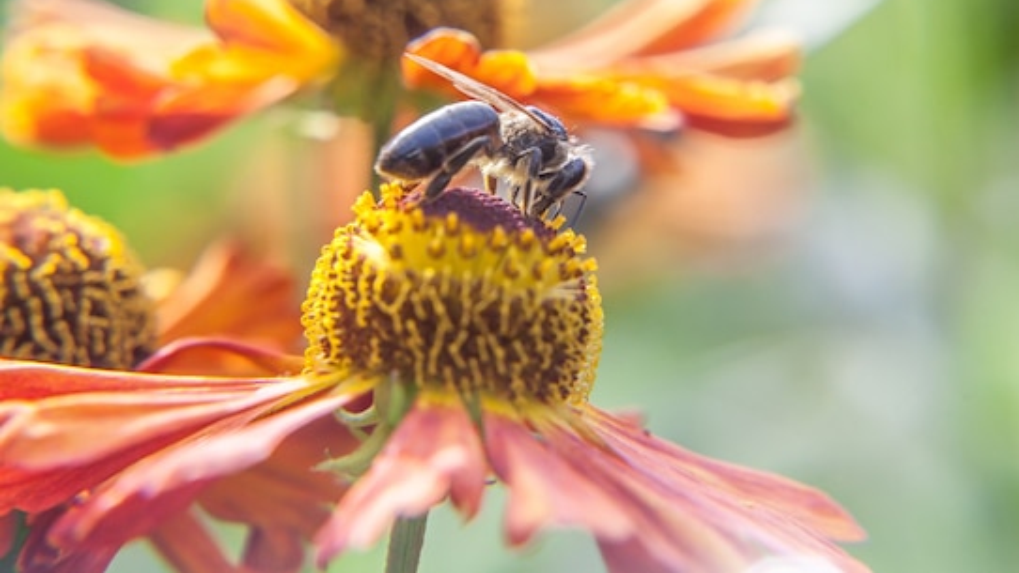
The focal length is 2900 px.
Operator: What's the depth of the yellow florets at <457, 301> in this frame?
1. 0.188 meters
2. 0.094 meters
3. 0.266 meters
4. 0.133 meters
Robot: 1
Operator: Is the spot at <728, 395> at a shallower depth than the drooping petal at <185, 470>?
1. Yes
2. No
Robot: 2
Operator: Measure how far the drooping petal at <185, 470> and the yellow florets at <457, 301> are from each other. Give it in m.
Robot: 0.031 meters
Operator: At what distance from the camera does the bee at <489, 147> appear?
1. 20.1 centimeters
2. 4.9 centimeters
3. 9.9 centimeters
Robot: 1
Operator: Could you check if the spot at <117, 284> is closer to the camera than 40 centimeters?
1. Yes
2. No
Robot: 1
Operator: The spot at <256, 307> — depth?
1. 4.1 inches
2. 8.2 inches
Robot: 2
